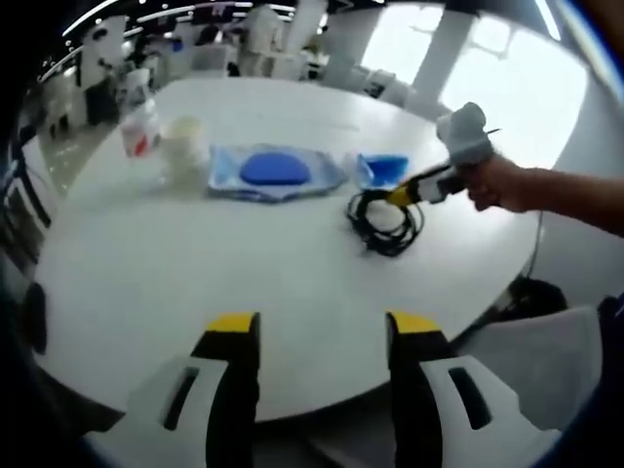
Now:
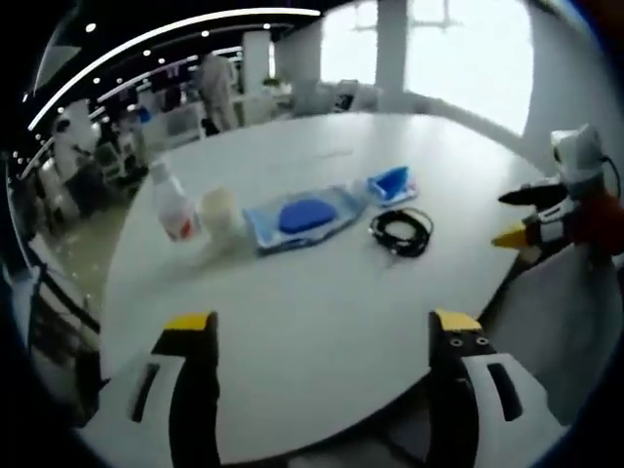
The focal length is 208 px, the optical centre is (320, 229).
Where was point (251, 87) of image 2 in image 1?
[290, 47]
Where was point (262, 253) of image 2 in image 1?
[211, 195]
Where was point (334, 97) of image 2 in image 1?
[366, 83]
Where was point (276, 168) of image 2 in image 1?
[271, 119]
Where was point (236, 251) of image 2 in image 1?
[188, 185]
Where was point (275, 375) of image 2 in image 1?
[166, 331]
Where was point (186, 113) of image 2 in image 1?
[215, 52]
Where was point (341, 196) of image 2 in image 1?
[322, 163]
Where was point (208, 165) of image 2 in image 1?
[208, 100]
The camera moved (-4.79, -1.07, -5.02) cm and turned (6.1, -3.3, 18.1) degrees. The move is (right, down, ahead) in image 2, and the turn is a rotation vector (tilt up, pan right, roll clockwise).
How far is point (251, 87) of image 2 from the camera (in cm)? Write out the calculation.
Same point in image 1: (290, 47)
Lens distortion: too large to triangulate
Depth by eye ≈ 359.9 cm
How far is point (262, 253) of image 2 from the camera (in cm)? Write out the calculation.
Same point in image 1: (211, 195)
Lens distortion: too large to triangulate
Depth by eye ≈ 31.3 cm
